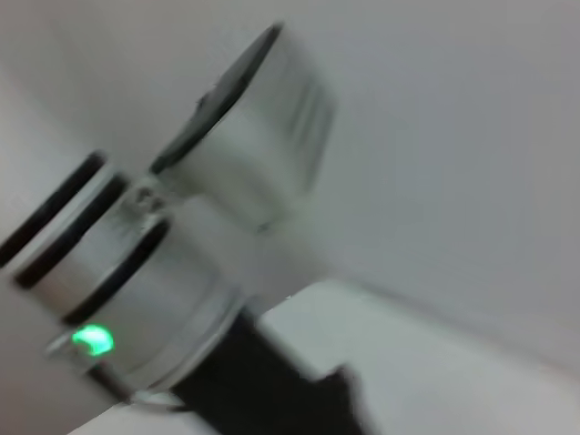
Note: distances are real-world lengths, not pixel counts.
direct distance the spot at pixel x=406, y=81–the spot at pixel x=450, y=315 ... 9 inches.
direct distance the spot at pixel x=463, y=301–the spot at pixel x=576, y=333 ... 4 inches.
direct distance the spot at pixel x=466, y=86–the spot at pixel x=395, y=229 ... 8 inches.
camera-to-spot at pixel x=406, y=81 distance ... 19 inches.
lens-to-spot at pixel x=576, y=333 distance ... 20 inches.
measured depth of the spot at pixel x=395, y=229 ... 24 inches.
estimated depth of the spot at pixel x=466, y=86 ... 18 inches.
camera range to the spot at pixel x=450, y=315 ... 24 inches.
